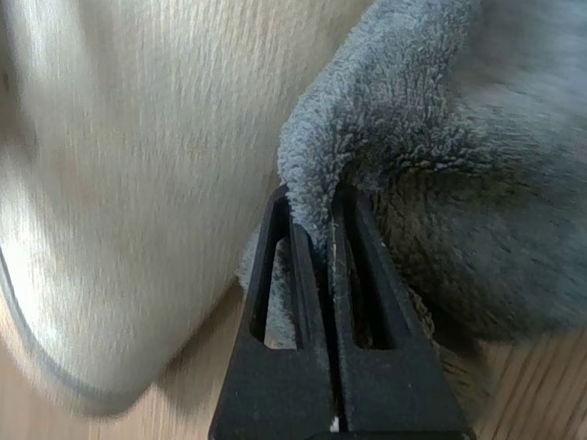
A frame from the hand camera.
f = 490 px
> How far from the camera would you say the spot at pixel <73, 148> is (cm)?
Approximately 23.1 cm
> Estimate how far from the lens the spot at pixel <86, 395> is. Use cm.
Approximately 28.1 cm
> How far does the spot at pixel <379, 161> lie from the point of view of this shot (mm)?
Approximately 132 mm
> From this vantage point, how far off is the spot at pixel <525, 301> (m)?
Approximately 0.165 m
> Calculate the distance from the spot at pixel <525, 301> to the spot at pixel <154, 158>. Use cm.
Approximately 16.0 cm
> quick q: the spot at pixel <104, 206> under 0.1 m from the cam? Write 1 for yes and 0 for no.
0
